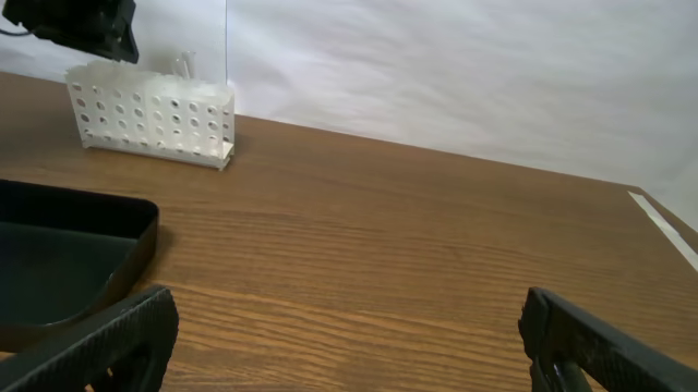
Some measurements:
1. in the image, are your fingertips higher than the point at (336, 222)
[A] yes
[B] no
B
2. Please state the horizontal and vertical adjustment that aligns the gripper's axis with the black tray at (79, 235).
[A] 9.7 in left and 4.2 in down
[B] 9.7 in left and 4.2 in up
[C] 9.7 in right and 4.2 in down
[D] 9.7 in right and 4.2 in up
A
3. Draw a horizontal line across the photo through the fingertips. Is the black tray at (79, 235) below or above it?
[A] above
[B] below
A
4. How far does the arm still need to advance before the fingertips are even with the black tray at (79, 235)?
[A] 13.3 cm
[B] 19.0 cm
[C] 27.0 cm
B
